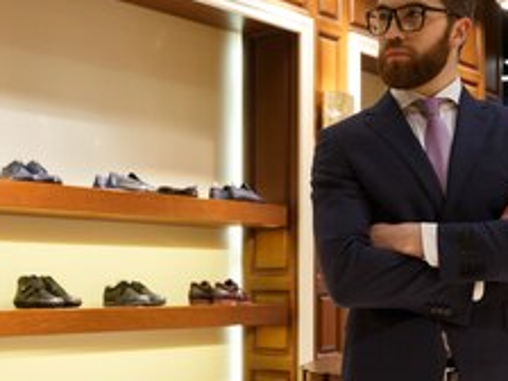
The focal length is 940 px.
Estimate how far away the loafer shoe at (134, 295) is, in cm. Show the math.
Edge pixels: (102, 298), (165, 299)
Real span across the line of sight ≈ 28.7 cm
Span in pixels = √((165 - 102)² + (299 - 298)²) = 63 px
Depth = focal length · real span / span in pixels = 940 · 28.7 / 63 = 428.2 cm
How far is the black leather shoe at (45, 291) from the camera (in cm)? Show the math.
Edge pixels: (13, 299), (77, 300)
Real span across the line of sight ≈ 26.3 cm
Span in pixels = √((77 - 13)² + (300 - 299)²) = 64 px
Depth = focal length · real span / span in pixels = 940 · 26.3 / 64 = 386.3 cm
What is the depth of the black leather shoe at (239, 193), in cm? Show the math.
Edge pixels: (208, 191), (258, 194)
Real span across the line of sight ≈ 24.5 cm
Span in pixels = √((258 - 208)² + (194 - 191)²) = 50 px
Depth = focal length · real span / span in pixels = 940 · 24.5 / 50 = 460.6 cm
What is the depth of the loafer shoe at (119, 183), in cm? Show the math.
Edge pixels: (93, 181), (150, 184)
Real span across the line of sight ≈ 25.2 cm
Span in pixels = √((150 - 93)² + (184 - 181)²) = 57 px
Depth = focal length · real span / span in pixels = 940 · 25.2 / 57 = 415.6 cm
